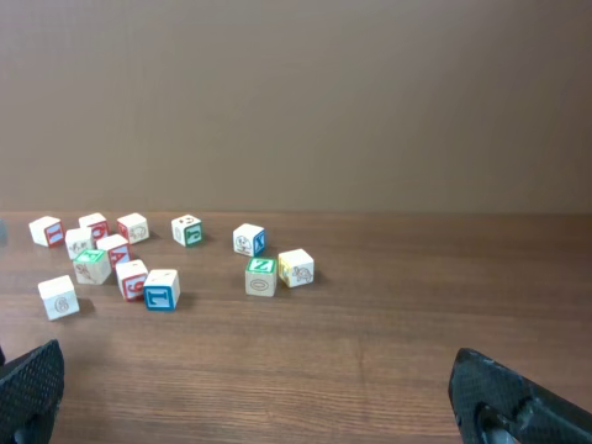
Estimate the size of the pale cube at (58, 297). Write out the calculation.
Real size ≈ 3.8 cm
Opposite edges: (53, 279), (64, 315)
Size in pixels = √((64 − 53)² + (315 − 279)²) = 38 px
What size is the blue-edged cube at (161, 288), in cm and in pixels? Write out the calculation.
Real size ≈ 4.1 cm
Opposite edges: (161, 270), (161, 310)
Size in pixels = 310 − 270 = 40 px
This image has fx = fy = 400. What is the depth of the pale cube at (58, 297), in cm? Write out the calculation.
Distance = focal length × real size ÷ size in pixels = 400 × 3.8 ÷ 38 = 40.0 cm
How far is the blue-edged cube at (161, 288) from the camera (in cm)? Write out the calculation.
Distance = focal length × real size ÷ size in pixels = 400 × 4.1 ÷ 40 = 41.0 cm
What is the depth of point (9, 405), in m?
0.075
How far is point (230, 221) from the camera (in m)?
0.612
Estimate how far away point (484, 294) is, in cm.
43.3
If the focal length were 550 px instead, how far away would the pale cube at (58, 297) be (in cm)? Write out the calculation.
Distance = focal length × real size ÷ size in pixels = 550 × 3.8 ÷ 38 = 55.0 cm
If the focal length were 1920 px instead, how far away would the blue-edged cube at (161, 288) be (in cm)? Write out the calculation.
Distance = focal length × real size ÷ size in pixels = 1920 × 4.1 ÷ 40 = 196.8 cm
